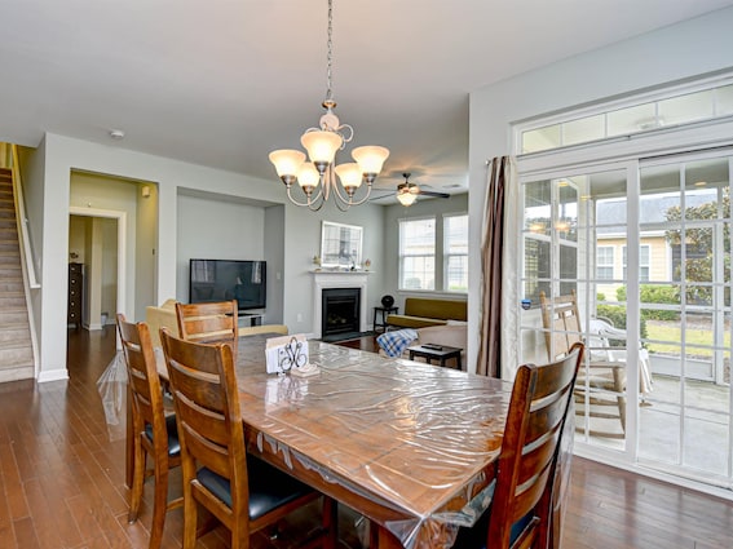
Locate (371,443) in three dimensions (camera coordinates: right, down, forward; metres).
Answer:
(0.01, 0.52, 1.14)

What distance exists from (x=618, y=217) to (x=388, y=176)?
368cm

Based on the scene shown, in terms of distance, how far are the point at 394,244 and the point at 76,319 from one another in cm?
674

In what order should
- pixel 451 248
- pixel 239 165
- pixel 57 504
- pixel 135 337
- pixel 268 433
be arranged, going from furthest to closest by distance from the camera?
1. pixel 451 248
2. pixel 239 165
3. pixel 57 504
4. pixel 135 337
5. pixel 268 433

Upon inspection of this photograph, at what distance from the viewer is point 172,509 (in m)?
1.76

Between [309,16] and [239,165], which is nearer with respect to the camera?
[309,16]

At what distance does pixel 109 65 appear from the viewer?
269cm

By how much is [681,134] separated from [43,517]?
415 centimetres

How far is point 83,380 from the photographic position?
13.4 ft

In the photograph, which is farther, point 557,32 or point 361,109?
point 361,109

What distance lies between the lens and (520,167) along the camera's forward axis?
2.95 metres

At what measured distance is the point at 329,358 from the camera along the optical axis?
2235mm

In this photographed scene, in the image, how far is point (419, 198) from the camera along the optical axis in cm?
766

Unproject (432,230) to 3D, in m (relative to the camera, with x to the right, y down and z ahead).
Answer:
(1.37, -0.92, 7.92)

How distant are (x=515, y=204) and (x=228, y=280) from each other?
4.79 meters

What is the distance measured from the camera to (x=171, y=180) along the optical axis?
16.7 ft

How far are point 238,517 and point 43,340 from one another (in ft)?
14.1

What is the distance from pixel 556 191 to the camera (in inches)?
112

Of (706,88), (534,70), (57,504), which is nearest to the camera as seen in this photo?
(57,504)

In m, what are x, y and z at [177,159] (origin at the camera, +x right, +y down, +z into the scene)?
(-2.63, -1.60, 5.07)

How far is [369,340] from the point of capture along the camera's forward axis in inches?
280

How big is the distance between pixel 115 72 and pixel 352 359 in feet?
9.31

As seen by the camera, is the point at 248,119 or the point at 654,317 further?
the point at 248,119
